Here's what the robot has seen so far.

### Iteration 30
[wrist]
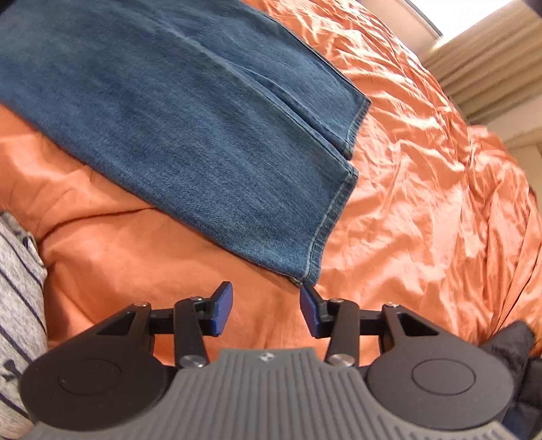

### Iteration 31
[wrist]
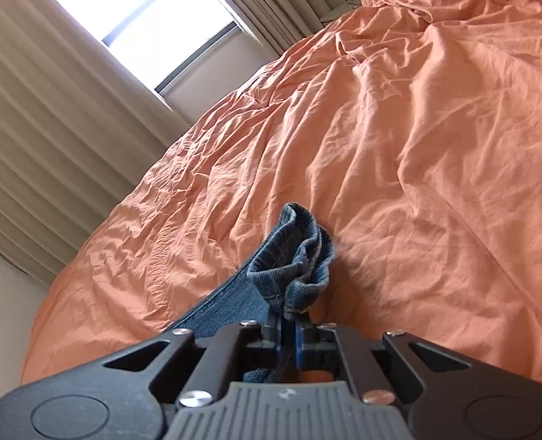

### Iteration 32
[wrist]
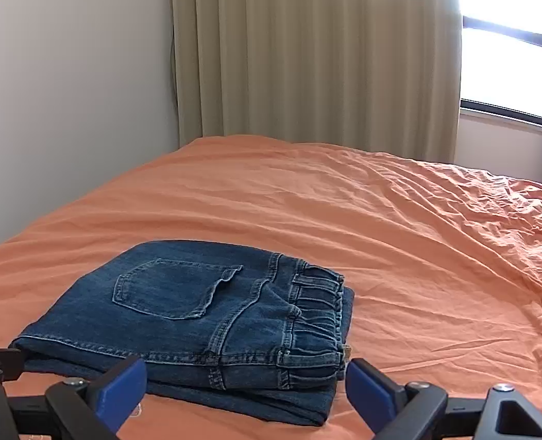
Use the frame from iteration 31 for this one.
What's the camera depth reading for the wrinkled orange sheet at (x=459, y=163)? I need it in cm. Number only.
23.2

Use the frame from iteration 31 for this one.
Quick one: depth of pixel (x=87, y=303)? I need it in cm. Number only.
63.3

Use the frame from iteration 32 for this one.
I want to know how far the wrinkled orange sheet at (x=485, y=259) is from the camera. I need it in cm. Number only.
59.1

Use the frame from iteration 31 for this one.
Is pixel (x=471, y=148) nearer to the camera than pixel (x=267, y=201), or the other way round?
pixel (x=471, y=148)

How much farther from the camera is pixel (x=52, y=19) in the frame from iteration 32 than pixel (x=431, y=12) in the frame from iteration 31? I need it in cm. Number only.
66.2

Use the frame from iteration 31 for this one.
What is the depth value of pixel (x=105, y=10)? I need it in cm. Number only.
122.2

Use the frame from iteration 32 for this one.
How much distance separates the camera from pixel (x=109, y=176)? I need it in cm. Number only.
153.7

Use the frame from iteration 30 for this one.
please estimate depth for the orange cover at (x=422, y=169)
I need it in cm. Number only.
40.9

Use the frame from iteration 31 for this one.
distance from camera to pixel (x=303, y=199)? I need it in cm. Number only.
34.7

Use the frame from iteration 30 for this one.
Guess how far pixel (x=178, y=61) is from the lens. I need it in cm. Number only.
22.1

